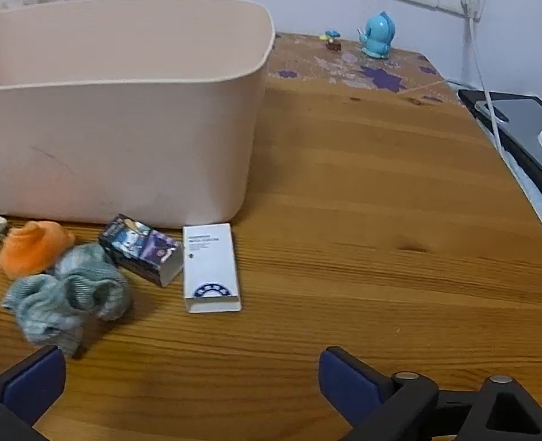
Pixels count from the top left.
From the camera, how far is the blue figurine at (376, 34) in centimeters? Return JSON. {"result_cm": 59}
which one closer to camera, the green cloth at (67, 297) or point (508, 372)? Return JSON. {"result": "green cloth at (67, 297)"}
What's nearer the camera in this picture, the white box at (211, 267) or the beige plastic bin at (85, 123)? Return JSON. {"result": "beige plastic bin"}
From where this photo was taken, how far away is the wooden table at (373, 250) in centimeters? Return JSON. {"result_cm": 30}
How far off is the dark printed box at (139, 247) from whoever took this picture in centimeters? Return JSON. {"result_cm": 25}
How far away does point (423, 119) sit from the point where this was shot in centimeters? Return JSON. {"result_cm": 47}
depth from camera for the orange cloth at (33, 244)
(Unit: centimeters) Return JSON. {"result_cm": 22}
Depth check: which is nearer the camera, point (439, 357) or point (292, 419)? Return JSON. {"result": "point (292, 419)"}
